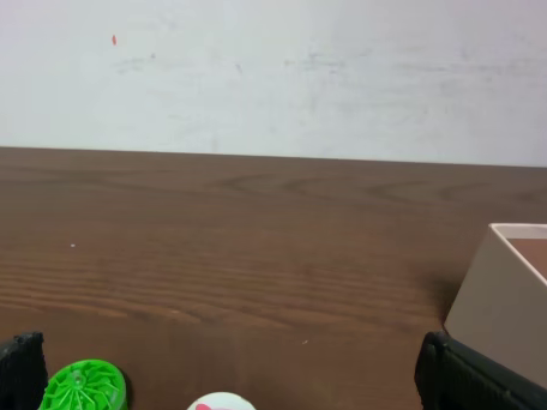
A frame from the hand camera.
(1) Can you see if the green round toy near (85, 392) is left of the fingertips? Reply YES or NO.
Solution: YES
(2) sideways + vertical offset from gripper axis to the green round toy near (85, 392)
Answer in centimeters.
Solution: 8.4 centimeters left / 12.7 centimeters down
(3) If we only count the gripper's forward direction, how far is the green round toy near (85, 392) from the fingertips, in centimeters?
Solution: 9.2 centimeters
